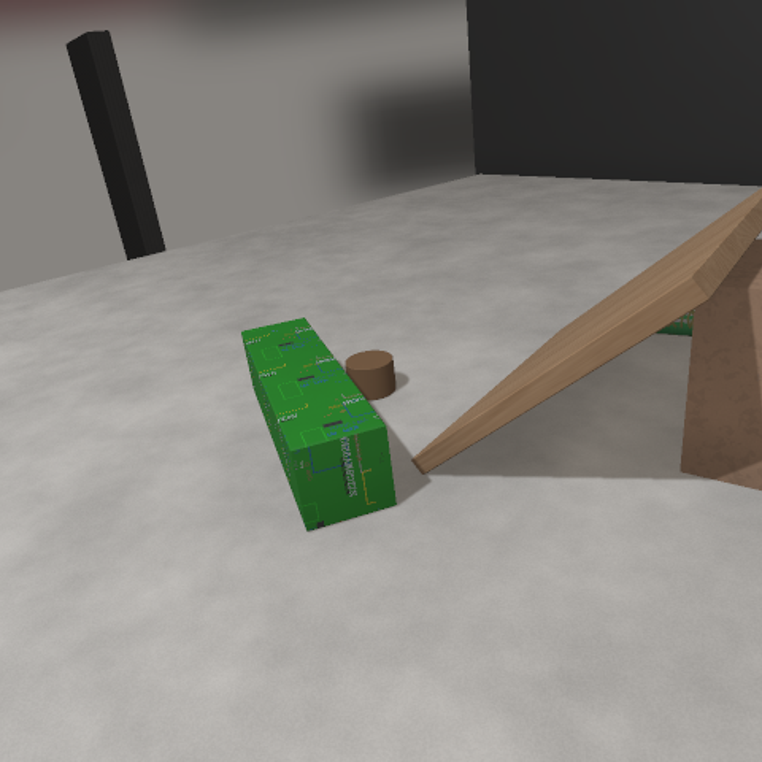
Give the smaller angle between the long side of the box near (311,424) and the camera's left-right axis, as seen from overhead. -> around 72°
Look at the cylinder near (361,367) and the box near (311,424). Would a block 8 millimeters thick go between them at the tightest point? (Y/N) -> Y
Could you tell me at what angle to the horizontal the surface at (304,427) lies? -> around 0°
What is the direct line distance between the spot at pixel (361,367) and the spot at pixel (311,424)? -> around 108 millimeters
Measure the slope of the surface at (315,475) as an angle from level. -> around 90°
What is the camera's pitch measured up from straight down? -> around 65°
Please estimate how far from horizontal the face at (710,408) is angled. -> around 90°
